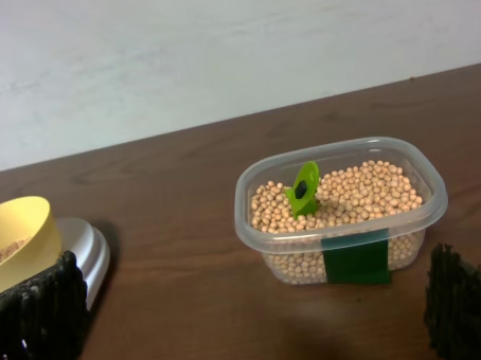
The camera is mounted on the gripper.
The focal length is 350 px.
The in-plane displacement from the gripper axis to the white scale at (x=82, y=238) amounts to 0.175m left and 0.143m down.
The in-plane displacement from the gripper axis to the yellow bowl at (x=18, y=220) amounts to 0.244m left and 0.128m down.
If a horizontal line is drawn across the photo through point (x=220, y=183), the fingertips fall below it.
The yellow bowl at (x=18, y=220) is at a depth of 0.357m.
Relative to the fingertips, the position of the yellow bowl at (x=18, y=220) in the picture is higher.
